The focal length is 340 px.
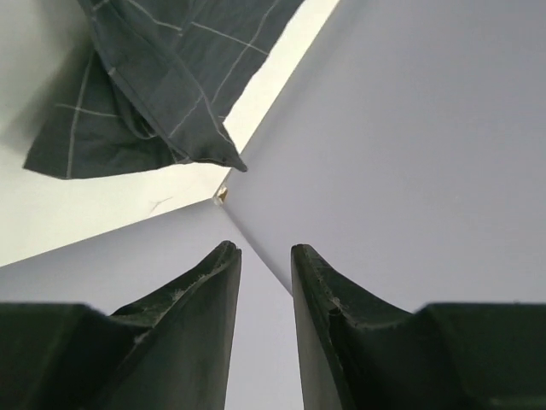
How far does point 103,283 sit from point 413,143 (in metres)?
0.42

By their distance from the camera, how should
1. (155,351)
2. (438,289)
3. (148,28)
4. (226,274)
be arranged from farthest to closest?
(438,289)
(148,28)
(226,274)
(155,351)

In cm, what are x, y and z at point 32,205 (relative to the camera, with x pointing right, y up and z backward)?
(-21.6, -0.3, -30.1)

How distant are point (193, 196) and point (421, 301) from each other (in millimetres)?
352

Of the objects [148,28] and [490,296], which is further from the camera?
[490,296]

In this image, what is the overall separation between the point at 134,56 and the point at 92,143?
0.244ft

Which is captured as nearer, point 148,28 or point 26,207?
point 148,28

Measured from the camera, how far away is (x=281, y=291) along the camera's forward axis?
0.57 meters

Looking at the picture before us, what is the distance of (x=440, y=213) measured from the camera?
388 millimetres

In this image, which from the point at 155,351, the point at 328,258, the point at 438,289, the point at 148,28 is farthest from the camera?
the point at 328,258

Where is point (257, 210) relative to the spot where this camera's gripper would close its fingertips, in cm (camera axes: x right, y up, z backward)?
(-2.1, 0.5, -42.5)

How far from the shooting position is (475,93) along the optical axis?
33.7 cm

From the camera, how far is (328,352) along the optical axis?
0.07m

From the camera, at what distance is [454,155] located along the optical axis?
36.4 centimetres

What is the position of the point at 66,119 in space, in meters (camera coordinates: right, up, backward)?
(-0.130, 0.053, -0.211)

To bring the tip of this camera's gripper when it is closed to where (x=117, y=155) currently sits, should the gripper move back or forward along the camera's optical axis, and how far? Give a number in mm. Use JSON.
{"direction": "forward", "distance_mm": 101}

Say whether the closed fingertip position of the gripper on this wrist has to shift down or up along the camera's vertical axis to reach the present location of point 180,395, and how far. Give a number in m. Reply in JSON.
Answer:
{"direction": "down", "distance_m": 0.017}

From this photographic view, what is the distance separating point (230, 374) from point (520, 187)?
1.318 ft

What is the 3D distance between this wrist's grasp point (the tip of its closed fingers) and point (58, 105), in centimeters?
16.7

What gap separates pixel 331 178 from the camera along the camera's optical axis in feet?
1.53

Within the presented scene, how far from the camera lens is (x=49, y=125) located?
0.693 ft

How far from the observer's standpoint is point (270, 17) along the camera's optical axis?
0.999 ft

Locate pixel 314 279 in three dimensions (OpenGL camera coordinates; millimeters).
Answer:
(12, -21, -93)

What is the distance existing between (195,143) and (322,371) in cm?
20.8

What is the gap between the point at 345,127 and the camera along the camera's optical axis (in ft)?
1.42

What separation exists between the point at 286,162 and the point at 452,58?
9.83 inches

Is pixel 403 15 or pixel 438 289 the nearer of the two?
pixel 403 15
